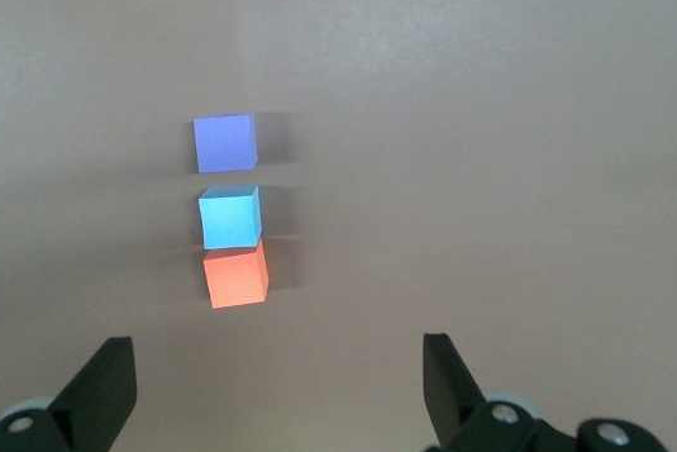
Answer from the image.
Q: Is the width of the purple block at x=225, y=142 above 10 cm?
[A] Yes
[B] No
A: [B] No
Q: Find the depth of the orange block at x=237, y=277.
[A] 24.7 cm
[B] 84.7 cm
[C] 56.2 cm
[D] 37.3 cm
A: [C] 56.2 cm
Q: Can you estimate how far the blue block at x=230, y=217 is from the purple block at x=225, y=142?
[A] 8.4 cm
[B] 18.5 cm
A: [A] 8.4 cm
